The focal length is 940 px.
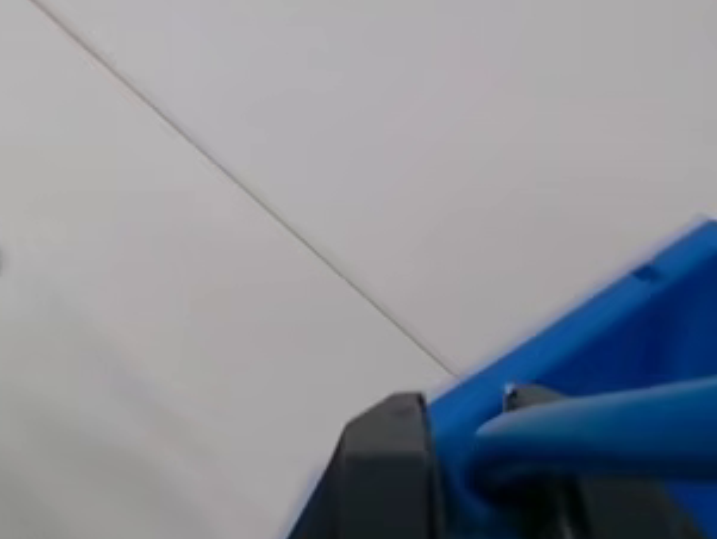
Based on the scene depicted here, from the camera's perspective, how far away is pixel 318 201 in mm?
431

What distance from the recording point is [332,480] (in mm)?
75

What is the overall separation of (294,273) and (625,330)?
0.187 m

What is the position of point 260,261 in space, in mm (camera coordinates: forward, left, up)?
(395, 41, 3)

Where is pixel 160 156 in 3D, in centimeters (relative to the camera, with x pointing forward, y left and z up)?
(46.6, 9.6, 5.5)

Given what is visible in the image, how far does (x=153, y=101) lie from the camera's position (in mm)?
511

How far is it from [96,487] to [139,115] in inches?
9.83

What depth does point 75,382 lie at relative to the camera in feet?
1.113

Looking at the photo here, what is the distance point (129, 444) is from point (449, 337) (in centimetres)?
12.5

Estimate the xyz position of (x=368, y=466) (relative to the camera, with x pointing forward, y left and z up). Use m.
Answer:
(0.076, -0.001, -0.016)

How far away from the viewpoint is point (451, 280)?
15.20 inches

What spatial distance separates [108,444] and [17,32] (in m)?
0.365

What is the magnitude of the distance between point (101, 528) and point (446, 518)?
230 mm

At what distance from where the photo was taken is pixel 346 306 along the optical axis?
14.60 inches

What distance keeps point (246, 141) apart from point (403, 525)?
16.50 inches

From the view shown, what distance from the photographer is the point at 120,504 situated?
296 mm

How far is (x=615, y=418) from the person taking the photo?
0.065m

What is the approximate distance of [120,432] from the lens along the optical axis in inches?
12.63
